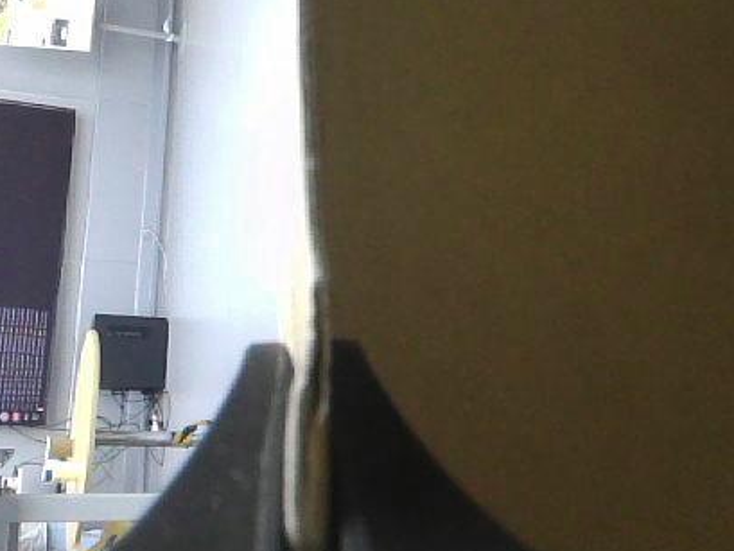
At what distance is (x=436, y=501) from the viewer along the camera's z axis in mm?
82

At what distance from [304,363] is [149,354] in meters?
4.82

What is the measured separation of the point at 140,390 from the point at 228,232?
1451mm

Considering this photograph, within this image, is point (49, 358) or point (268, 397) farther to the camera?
point (49, 358)

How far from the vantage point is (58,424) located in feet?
14.84

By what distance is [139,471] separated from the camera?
4824mm

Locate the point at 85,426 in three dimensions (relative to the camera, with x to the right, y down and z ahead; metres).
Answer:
(-0.998, 0.532, 3.166)

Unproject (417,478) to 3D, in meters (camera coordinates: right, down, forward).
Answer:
(0.005, 0.019, 0.086)

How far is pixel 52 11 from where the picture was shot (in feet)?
15.40

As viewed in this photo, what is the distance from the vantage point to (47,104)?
463.4cm

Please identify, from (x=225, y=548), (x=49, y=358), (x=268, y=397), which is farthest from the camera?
(x=49, y=358)

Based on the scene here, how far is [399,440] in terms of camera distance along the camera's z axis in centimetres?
9.2

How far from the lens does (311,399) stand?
0.10m

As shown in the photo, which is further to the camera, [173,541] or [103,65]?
[103,65]

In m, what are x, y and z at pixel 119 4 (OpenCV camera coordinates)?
(-1.412, -1.545, 4.861)

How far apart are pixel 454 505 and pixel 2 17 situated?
510.9 cm

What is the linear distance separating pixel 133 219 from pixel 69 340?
0.72 metres

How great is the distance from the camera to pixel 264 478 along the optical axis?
0.09m

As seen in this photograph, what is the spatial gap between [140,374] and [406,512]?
4.84 m

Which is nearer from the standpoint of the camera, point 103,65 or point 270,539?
point 270,539

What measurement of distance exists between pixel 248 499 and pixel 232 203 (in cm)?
365.6

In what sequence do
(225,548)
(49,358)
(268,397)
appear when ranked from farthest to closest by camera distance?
1. (49,358)
2. (268,397)
3. (225,548)

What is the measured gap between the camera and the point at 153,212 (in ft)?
15.90
